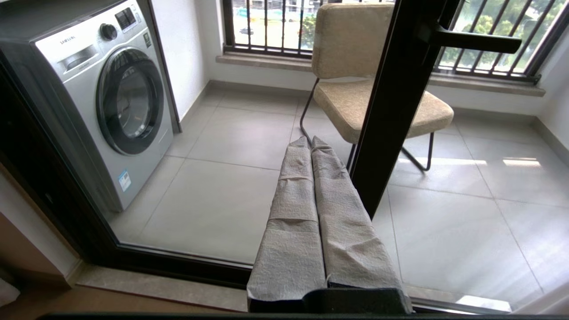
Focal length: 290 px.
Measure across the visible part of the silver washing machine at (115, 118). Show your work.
Physical size ~ 77.3 cm
Edge pixels: (68, 22), (146, 179)
Size in pixels = sqrt((146 - 68)**2 + (179 - 22)**2) = 175 px
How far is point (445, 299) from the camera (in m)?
1.195
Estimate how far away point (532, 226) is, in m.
1.470
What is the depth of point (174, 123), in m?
1.764
